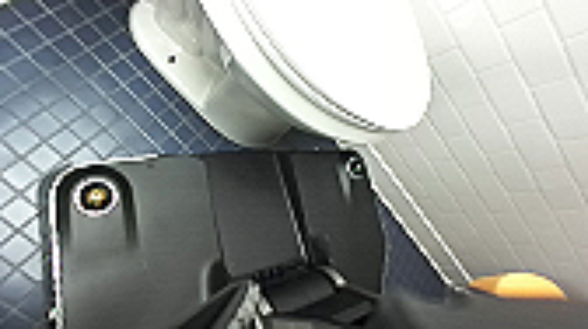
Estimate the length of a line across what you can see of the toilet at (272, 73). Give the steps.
True size ≈ 64.0 cm
Endpoints: (159, 73), (428, 73)
Size in pixels = 428 - 159 = 269 px
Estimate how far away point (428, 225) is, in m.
1.185
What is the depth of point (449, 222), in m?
1.117
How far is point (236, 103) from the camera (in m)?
0.756
